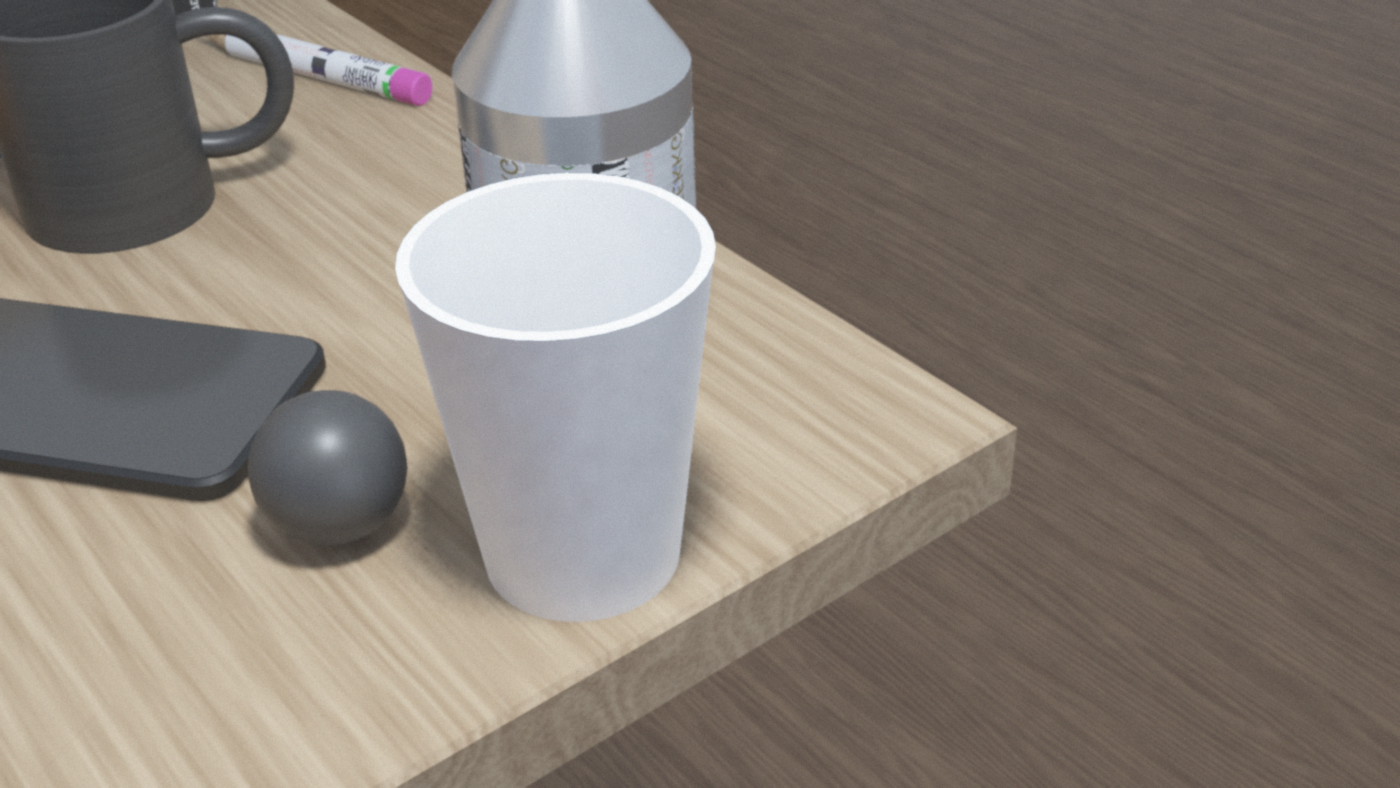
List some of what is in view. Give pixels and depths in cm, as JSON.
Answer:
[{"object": "cup", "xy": [566, 403], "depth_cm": 37.1}, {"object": "marker", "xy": [343, 69], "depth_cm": 67.8}]

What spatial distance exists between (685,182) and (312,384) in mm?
137

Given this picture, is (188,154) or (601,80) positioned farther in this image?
(188,154)

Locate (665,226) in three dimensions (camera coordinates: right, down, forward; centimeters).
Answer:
(-0.9, -4.2, 41.0)

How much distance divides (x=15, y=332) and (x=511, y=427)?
234mm

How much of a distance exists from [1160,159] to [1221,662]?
1016 millimetres

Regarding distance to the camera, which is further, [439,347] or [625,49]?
[625,49]

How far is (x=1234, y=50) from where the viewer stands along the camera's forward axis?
2.640 meters

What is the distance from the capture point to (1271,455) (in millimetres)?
1794

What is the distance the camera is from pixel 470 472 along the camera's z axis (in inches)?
15.77

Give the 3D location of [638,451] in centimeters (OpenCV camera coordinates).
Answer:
(-1.5, 1.4, 38.9)

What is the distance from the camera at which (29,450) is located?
1.560ft

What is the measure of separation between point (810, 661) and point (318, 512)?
3.844ft

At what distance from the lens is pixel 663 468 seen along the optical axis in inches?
15.78

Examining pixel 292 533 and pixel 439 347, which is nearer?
pixel 439 347

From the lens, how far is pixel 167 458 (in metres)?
0.471

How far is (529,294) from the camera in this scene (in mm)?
430

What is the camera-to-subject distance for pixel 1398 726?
4.836ft
